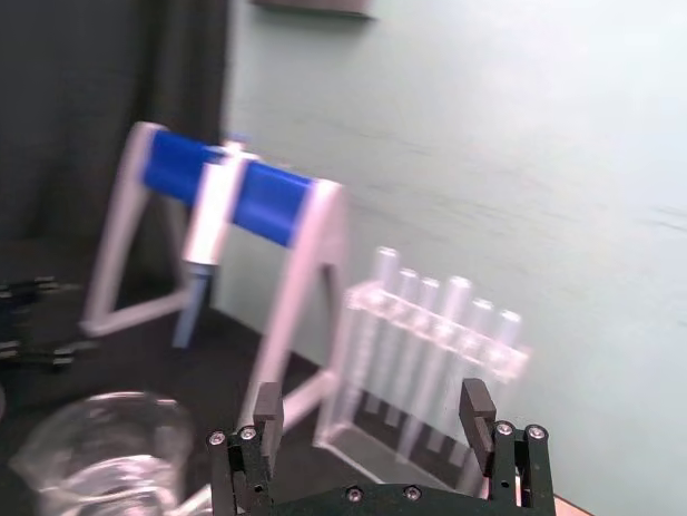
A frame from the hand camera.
The point at 425,84 sits 28.4 in from the camera.
The actual distance between the point at 557,401 and the point at 339,20 is close to 29.8 in.
In this image, the depth of the point at 541,154 is roughly 25.8 in.
The range from the camera to the point at 557,401 is 28.7 in.
Seen from the camera, the point at 48,158 lies at a depth of 30.0 in.
The point at 455,308 lies at roughly 14.1 in from the camera.
From where the picture was taken, the point at 296,320 is about 16.7 in away.
